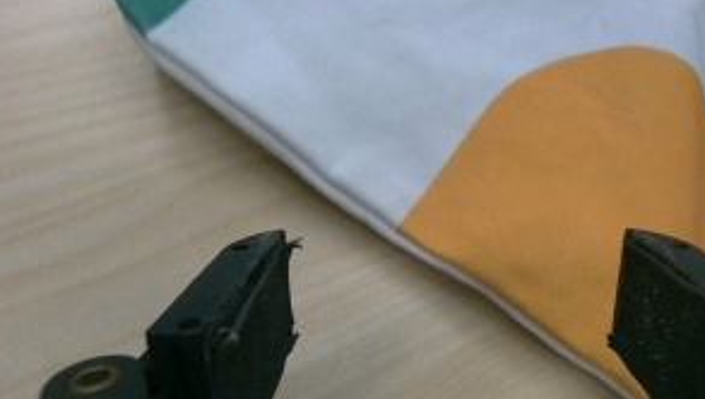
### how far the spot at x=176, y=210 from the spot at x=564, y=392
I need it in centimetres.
12.5 cm.

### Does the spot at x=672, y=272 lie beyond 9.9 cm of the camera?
No.

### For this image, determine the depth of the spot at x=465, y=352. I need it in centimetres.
14.6 cm.

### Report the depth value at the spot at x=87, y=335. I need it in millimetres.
138 mm.

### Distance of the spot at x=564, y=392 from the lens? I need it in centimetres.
14.3 cm.

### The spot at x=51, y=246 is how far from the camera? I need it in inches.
5.9 in.

